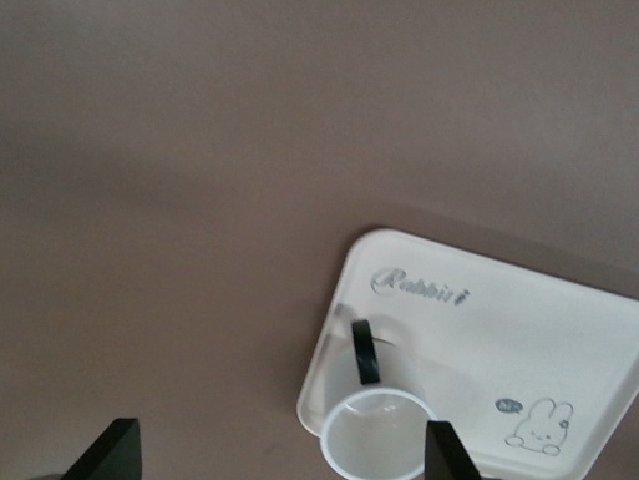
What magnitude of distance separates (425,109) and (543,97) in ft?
0.302

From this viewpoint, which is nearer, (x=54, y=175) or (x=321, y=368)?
(x=54, y=175)

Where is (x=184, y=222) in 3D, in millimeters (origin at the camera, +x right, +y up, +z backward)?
(-114, 14, -409)

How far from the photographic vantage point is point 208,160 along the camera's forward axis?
0.394 m

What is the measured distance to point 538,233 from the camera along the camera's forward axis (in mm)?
415

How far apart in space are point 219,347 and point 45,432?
209 millimetres

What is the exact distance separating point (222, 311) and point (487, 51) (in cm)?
30.5

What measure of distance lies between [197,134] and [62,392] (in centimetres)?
28.8

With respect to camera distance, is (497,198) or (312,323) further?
(312,323)

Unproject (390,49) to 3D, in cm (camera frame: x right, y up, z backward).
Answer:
(5.3, 14.3, -37.1)

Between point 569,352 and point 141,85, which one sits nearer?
point 141,85

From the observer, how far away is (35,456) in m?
0.482

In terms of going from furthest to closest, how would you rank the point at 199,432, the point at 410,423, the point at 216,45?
the point at 199,432 → the point at 410,423 → the point at 216,45

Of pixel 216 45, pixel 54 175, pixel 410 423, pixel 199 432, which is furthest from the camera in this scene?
pixel 199 432

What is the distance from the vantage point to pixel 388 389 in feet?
1.184

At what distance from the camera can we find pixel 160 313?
0.435 meters

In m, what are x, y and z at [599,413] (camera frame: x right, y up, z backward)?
(0.276, -0.171, -0.468)

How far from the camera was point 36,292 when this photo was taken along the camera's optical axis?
0.427 meters

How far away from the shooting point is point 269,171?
397mm

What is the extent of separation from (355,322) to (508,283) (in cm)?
14.3

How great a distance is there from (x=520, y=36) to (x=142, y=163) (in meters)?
0.309

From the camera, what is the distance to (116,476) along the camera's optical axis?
0.130 m

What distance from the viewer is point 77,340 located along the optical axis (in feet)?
1.450
